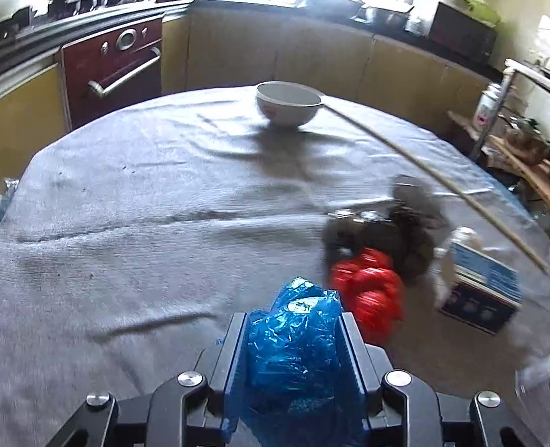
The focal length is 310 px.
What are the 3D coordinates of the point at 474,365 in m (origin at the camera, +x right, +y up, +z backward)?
(0.182, -0.127, -0.216)

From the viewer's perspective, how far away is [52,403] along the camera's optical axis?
0.147m

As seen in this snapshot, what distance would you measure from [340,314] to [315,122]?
0.466 meters

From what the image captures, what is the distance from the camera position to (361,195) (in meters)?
0.376

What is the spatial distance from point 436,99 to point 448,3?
2.008 feet

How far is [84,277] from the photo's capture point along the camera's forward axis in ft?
0.761

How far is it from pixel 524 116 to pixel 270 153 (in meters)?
1.373

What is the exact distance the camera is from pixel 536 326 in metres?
0.254

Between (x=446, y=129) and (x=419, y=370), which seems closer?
(x=419, y=370)

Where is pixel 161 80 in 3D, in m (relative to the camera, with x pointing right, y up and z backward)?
(-0.447, 0.564, -1.061)

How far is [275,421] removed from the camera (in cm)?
9.6

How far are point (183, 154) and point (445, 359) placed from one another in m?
0.382

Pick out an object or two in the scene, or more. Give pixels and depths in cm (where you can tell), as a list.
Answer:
- long stick (436, 179): 45.5 cm
- white bowl (288, 103)
- desk (130, 250): 26.3 cm
- crumpled blue plastic bag (298, 350): 10.1 cm

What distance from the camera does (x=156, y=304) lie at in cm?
22.7

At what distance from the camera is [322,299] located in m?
0.120

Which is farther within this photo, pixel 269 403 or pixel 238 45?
pixel 238 45

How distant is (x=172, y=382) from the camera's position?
0.242 ft

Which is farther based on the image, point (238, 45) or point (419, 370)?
point (238, 45)
